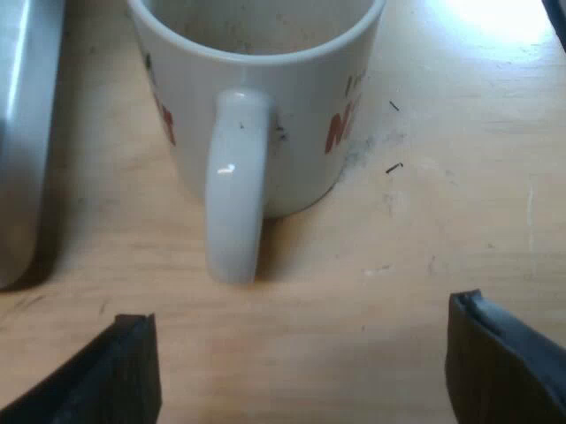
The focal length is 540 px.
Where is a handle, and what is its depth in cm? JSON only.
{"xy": [244, 110], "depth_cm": 15.6}
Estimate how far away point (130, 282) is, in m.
0.219
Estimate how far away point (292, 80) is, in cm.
15.7
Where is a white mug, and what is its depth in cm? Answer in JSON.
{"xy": [256, 79], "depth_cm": 15.4}
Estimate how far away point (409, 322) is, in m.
0.220
